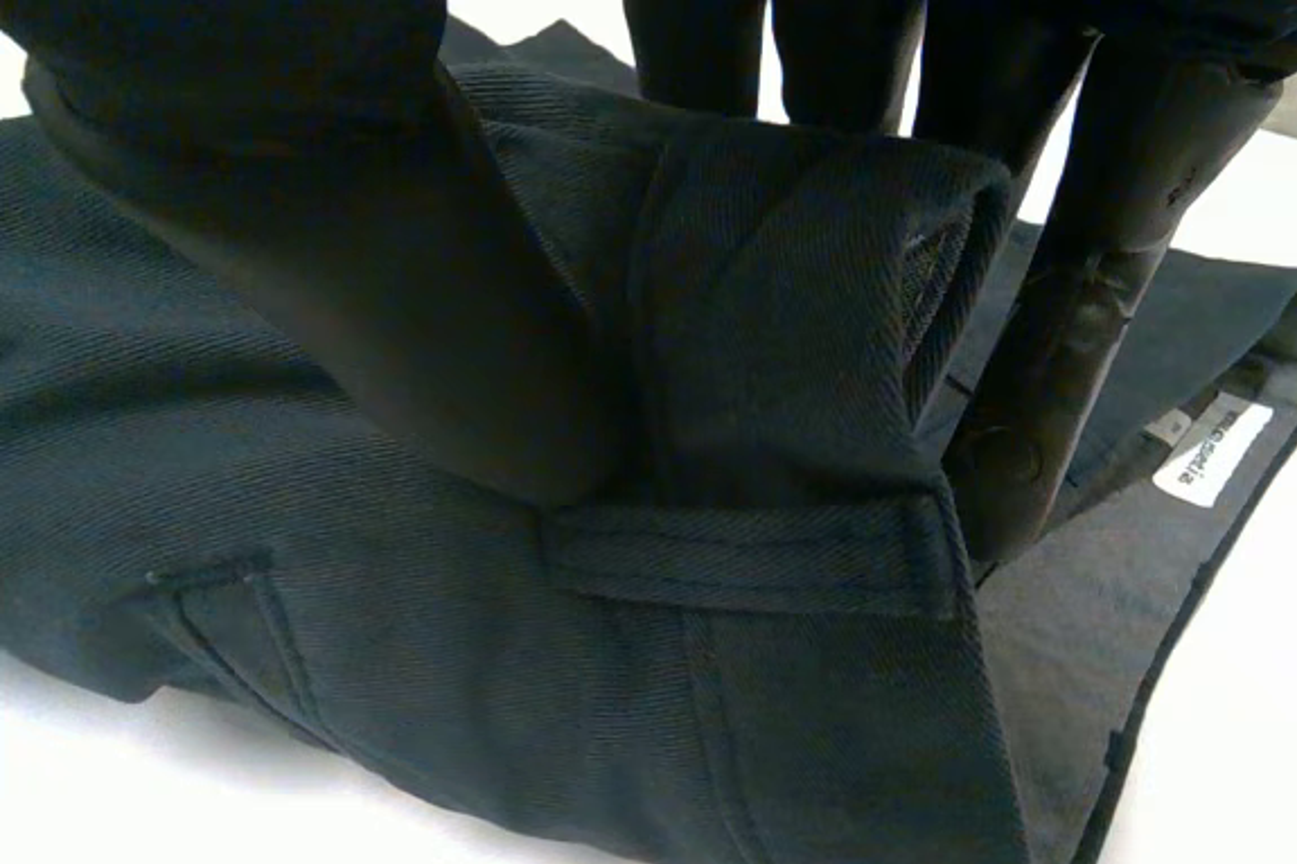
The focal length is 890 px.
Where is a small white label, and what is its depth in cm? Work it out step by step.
Pixel: (1221, 438)
Edge pixels: (1189, 431), (1238, 463)
Apparent size = sqrt((1238 - 1189)**2 + (463 - 431)**2) = 59 px
Real size ~ 1.6 cm
Depth = focal length * real size / apparent size = 890 * 1.6 / 59 = 24.1 cm
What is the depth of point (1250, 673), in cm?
19.8
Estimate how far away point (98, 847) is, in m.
0.15
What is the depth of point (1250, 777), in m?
0.18
